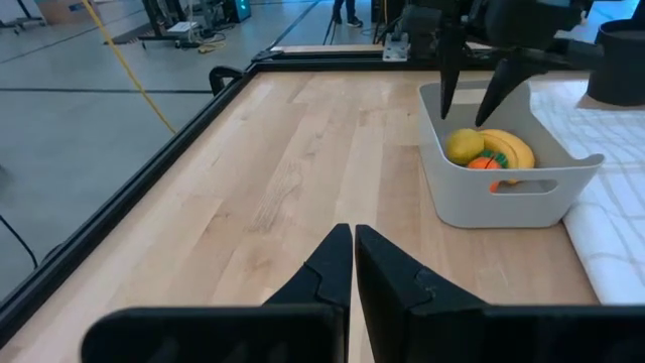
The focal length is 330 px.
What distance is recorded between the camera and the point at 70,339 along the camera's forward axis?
28.4cm

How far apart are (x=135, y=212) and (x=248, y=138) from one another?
0.648 feet

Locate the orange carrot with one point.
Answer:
[487,164]

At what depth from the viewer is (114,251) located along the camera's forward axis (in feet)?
1.18

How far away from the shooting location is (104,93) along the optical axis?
3.33 meters

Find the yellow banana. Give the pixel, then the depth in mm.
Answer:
(514,146), 379 mm

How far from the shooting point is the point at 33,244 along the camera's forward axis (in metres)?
1.70

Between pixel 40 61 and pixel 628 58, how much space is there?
6.13 meters

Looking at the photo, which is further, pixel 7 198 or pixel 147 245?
pixel 7 198

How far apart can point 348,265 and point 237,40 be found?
4.88 metres

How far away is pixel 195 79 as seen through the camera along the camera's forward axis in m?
3.40

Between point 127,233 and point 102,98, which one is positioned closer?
point 127,233

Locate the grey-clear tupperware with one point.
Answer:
(495,202)

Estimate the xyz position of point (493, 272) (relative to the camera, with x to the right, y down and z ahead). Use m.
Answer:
(0.156, 0.081, 0.300)

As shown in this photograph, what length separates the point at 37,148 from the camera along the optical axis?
252.2 cm

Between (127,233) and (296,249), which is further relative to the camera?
(127,233)

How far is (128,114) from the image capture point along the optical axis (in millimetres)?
2863

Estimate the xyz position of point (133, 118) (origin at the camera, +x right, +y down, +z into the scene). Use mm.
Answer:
(-1655, -575, 2798)

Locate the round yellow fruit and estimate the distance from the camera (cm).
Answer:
[464, 144], 39.0 cm

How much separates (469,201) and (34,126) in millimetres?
3729

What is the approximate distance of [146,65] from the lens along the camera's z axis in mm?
3925
